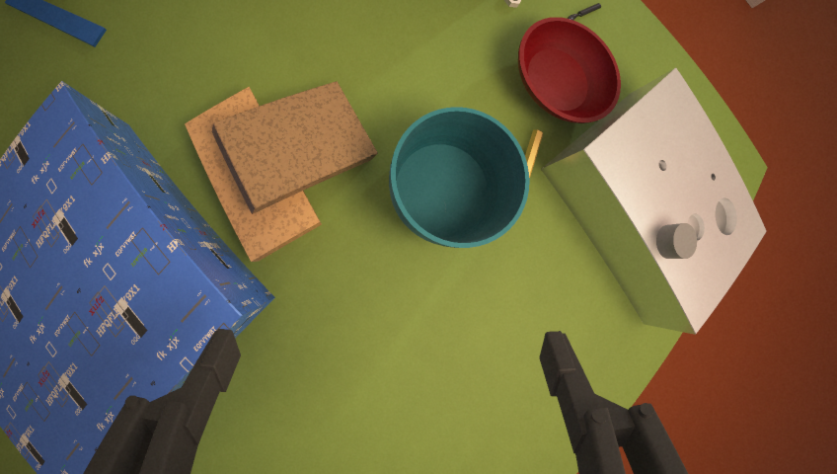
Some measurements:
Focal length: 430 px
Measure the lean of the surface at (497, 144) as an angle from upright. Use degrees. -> 4°
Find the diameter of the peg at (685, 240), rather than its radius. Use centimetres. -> 2.3 cm
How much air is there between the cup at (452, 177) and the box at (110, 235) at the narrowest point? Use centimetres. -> 9.6 cm
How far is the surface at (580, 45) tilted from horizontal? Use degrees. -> 56°
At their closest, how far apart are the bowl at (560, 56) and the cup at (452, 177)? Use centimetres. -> 5.0 cm
